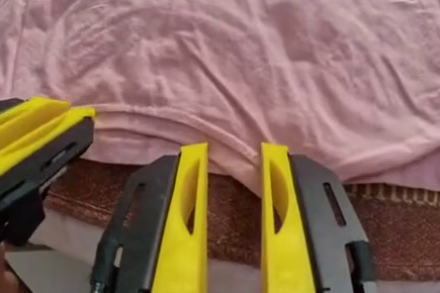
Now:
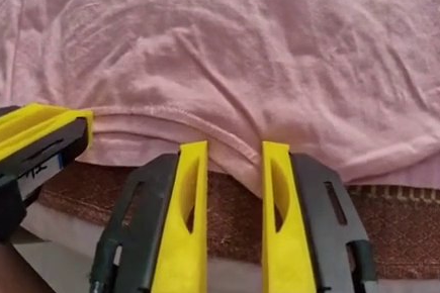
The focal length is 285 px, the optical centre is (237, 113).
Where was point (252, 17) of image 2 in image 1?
[253, 24]
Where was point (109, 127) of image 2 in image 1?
[110, 125]
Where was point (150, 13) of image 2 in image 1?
[154, 17]
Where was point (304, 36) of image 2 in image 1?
[302, 44]
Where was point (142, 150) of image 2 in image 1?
[142, 148]
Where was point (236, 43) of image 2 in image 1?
[237, 48]
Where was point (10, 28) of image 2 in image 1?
[13, 26]
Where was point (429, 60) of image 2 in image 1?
[419, 68]
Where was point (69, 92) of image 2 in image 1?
[70, 89]
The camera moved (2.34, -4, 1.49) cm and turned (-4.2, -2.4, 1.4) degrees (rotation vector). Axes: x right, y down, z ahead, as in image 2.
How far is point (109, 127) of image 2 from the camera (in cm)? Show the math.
In image 1: (110, 125)
Lens distortion: too large to triangulate
Depth: about 54.1 cm
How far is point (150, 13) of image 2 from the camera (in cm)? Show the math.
In image 1: (154, 17)
Lens distortion: too large to triangulate
Depth: about 60.5 cm
